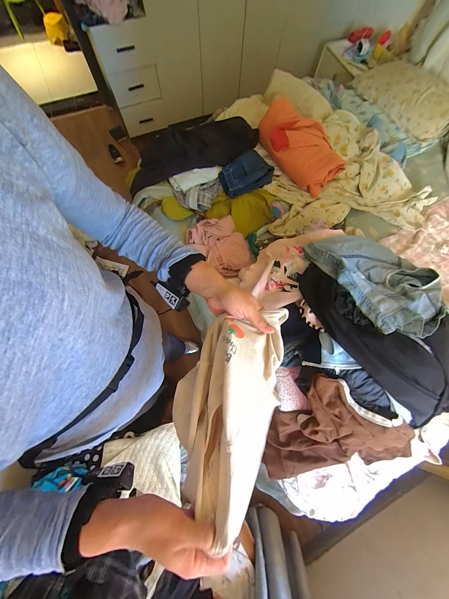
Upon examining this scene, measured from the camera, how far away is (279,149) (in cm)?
96.5

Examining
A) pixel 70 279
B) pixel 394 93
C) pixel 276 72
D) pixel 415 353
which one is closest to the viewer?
pixel 70 279

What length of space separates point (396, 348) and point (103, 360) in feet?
2.073

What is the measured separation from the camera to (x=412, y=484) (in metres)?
1.150

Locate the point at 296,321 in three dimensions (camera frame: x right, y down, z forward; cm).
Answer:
(21.6, 6.6, 65.8)

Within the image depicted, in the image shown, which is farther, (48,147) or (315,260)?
(315,260)

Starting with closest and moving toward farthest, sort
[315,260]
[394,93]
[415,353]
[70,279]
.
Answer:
[70,279]
[415,353]
[315,260]
[394,93]

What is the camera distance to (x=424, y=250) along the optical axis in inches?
41.62

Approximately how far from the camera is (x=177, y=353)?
134.7 cm

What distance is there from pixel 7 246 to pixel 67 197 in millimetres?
131

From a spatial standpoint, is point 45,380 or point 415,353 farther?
point 415,353

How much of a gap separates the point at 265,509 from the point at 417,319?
1.179m

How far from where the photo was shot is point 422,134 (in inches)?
50.21

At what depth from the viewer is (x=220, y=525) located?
10.21 inches

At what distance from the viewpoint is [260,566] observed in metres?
0.797

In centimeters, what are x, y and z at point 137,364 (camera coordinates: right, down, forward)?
(-15.2, 11.3, 38.2)

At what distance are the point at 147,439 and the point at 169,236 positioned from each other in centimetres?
73.9

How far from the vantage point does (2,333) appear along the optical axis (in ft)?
0.595

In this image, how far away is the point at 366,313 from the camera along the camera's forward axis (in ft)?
1.931

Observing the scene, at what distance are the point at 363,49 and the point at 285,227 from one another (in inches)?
64.87

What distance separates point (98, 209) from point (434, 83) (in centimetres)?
204.7

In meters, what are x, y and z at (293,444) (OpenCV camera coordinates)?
(0.223, 0.471, 0.712)

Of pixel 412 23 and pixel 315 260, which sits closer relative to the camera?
pixel 315 260
